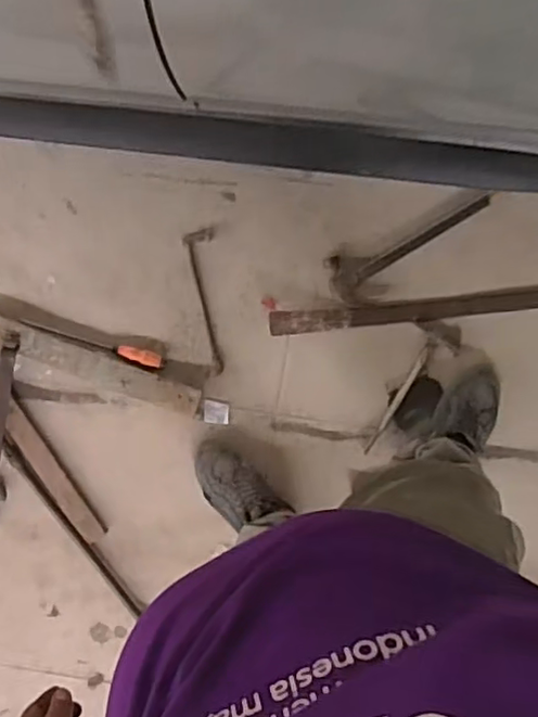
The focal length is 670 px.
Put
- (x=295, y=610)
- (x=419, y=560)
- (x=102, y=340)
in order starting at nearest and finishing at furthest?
(x=295, y=610), (x=419, y=560), (x=102, y=340)

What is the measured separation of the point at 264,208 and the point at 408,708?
1146 millimetres

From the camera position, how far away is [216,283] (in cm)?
131.9

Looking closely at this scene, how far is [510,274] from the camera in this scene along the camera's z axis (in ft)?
4.515

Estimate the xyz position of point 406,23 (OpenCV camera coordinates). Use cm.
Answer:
(20.7, -53.1, 124.9)

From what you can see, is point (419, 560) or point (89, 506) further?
point (89, 506)

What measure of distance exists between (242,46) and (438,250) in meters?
0.501

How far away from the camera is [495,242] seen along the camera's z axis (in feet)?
4.492

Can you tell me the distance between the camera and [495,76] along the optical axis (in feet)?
4.107

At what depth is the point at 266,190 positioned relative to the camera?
4.367ft

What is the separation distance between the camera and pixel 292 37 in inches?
50.36

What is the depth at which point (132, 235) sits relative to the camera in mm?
1301

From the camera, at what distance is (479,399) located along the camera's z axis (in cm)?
131.0

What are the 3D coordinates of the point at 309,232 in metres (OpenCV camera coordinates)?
(0.066, -0.227, 1.351)

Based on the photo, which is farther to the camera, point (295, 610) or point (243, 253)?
point (243, 253)

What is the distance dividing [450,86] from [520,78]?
4.12 inches

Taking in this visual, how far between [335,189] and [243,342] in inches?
12.62

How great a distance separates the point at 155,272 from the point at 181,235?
0.082 meters

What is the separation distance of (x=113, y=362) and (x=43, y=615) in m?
0.531

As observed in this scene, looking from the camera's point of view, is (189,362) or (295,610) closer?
(295,610)

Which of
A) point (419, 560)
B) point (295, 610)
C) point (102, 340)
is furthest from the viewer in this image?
point (102, 340)

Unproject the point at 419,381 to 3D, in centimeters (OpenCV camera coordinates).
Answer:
(27.3, 5.2, 135.3)

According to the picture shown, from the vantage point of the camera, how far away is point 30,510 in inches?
49.61
